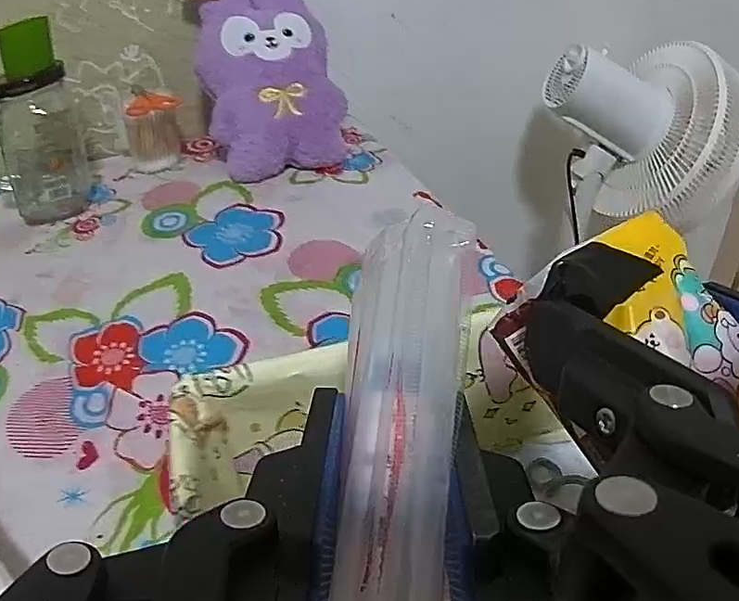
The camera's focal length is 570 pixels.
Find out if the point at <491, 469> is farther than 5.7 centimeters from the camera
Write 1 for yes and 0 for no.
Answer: 1
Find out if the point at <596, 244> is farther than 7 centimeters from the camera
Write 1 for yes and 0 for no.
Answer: 1
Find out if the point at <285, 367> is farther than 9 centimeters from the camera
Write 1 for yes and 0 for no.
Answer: 1
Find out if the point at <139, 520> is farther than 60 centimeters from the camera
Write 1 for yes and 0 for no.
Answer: 0
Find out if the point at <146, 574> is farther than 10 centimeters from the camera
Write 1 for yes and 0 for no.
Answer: 0
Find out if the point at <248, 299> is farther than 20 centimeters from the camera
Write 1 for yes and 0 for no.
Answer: 1
